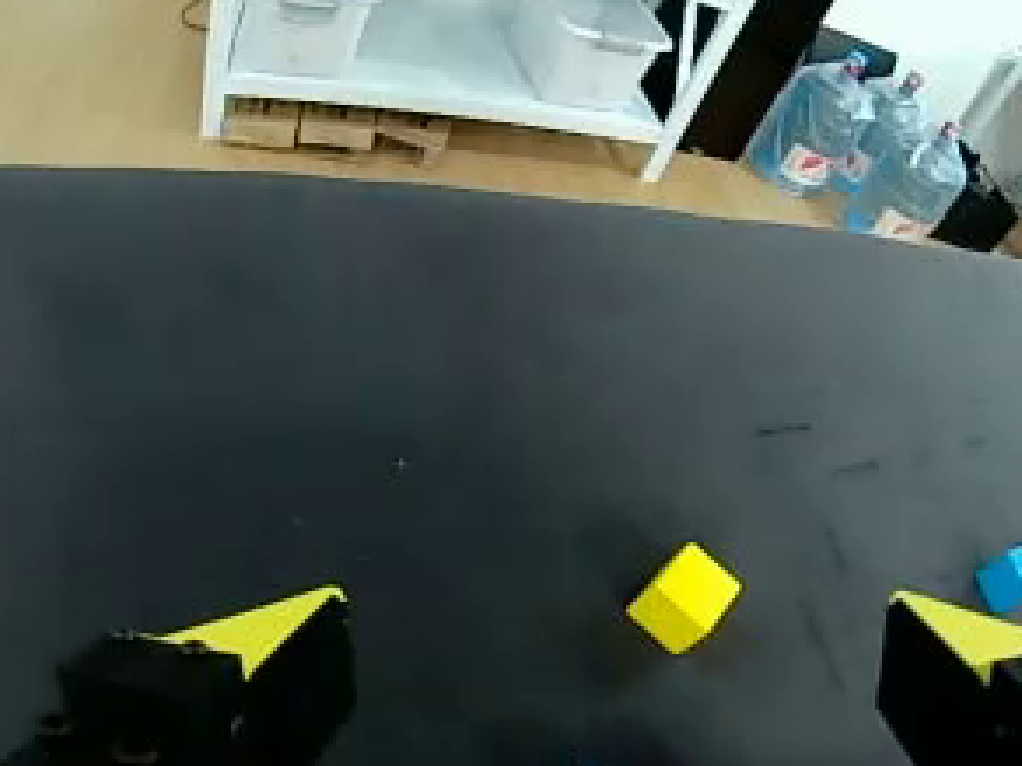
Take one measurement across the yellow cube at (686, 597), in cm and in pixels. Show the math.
Actual span ~ 4.0 cm
Opposite edges: (655, 634), (718, 563)
Apparent span = sqrt((718 - 655)**2 + (634 - 563)**2) = 95 px
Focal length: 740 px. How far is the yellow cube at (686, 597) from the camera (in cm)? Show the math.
Depth = focal length * actual span / apparent span = 740 * 4.0 / 95 = 31.2 cm
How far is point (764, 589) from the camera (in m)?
0.338
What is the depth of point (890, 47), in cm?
231.0
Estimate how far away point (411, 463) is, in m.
0.309
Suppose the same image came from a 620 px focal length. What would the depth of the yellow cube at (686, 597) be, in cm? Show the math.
Depth = focal length * actual span / apparent span = 620 * 4.0 / 95 = 26.1 cm
